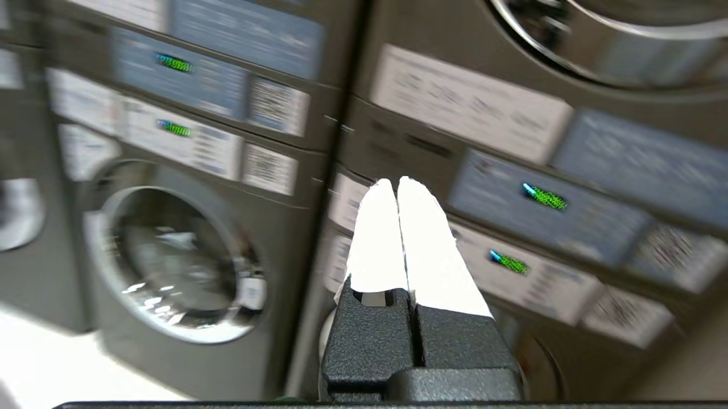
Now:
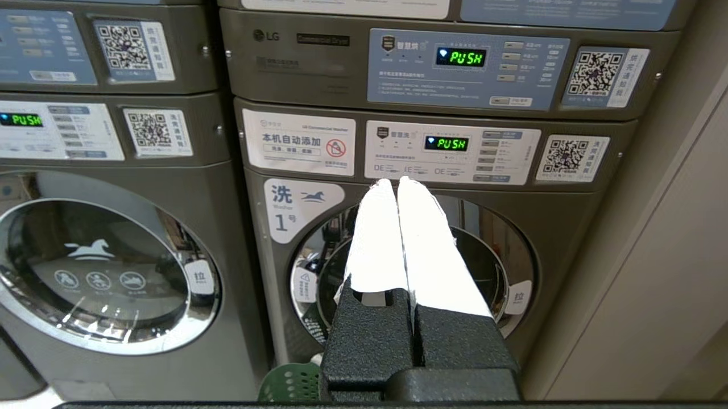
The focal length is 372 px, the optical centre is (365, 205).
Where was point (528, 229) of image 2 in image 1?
[562, 364]
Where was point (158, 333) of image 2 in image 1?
[200, 325]
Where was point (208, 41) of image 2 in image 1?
[335, 116]
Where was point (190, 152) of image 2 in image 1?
[287, 192]
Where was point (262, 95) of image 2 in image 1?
[360, 169]
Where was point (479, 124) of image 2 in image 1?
[541, 256]
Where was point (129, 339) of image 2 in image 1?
[176, 323]
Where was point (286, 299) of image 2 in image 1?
[314, 337]
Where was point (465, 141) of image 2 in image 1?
[525, 266]
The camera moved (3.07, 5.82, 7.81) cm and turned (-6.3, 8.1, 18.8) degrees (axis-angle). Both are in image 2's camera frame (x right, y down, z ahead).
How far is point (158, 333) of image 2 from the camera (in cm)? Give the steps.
Same point in image 1: (200, 325)
Lens distortion: small
Without the rotation = (200, 325) rotated by (6.3, -8.1, -18.8) degrees = (185, 344)
Shift in x = 185 - 158 = 27 px
Pixels from centre = 185 - 365 = -180 px
Depth = (focal length * move right - pixels from centre * move ahead) / shift = (372 * 3.07 - (-180) * 7.81) / 27 = (1142.04 - (-1405.8)) / 27 = 2547.84 / 27 = 94.4 cm
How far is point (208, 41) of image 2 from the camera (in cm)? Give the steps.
Same point in image 1: (335, 116)
Lens distortion: small
Without the rotation = (335, 116) rotated by (6.3, -8.1, -18.8) degrees = (244, 93)
Shift in y = 93 - 41 = 52 px
Pixels from centre = 93 - 205 = -112 px
Depth = (focal length * move down - pixels from centre * move ahead) / shift = (372 * 5.82 - (-112) * 7.81) / 52 = (2165.04 - (-874.72)) / 52 = 3039.76 / 52 = 58.5 cm
